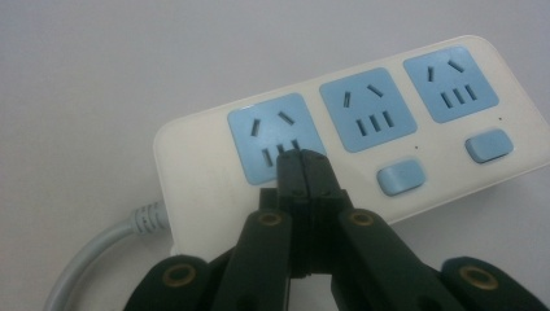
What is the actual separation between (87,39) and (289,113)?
0.450 feet

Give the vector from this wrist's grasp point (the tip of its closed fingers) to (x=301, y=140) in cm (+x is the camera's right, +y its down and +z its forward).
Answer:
(0.2, -1.3, 0.6)

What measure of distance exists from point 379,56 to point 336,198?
126mm

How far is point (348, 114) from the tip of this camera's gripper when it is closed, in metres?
0.035

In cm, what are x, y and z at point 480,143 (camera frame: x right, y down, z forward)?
(8.6, -0.5, 11.7)

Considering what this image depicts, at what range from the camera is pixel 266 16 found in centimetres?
17.6

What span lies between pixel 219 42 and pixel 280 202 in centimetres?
12.8

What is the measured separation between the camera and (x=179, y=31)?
171mm

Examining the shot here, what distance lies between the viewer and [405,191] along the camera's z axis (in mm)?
111

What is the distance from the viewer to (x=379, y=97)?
0.125 meters

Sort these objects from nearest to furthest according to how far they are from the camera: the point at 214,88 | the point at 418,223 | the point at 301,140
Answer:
the point at 301,140 < the point at 418,223 < the point at 214,88

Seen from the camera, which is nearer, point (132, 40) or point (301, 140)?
point (301, 140)

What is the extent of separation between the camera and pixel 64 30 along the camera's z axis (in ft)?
0.555

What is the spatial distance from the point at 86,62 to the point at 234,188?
126 mm

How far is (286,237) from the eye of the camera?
0.065 meters

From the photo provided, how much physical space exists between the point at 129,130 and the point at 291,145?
91 millimetres

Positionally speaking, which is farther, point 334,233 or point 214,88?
point 214,88

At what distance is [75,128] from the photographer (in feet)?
0.492

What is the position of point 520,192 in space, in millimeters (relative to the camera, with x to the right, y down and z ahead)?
(128, 19, 145)

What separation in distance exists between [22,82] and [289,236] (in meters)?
0.182

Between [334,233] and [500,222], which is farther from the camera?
[500,222]

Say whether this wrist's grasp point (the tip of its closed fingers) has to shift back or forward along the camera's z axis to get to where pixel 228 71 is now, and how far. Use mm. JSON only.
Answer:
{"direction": "forward", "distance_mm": 51}

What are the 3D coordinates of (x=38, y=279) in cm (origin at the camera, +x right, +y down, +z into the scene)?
(-10.7, 5.6, 12.7)

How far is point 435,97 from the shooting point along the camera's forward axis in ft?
0.412

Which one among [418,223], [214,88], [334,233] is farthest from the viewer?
[214,88]

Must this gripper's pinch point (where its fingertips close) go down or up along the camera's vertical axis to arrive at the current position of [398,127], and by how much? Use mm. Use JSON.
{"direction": "up", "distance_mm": 18}

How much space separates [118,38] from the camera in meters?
0.168
